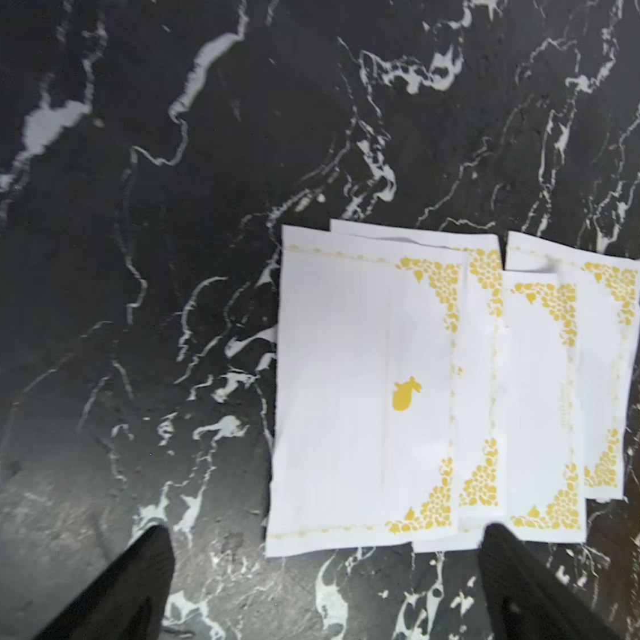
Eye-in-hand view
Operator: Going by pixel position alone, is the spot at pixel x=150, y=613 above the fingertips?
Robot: No.
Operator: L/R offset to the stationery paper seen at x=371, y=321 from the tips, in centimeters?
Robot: That's 2.2 centimeters right.
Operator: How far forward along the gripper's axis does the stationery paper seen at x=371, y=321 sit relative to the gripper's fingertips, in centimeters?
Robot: 10.8 centimeters in the pointing direction.
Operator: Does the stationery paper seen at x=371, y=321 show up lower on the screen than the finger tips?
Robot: No.
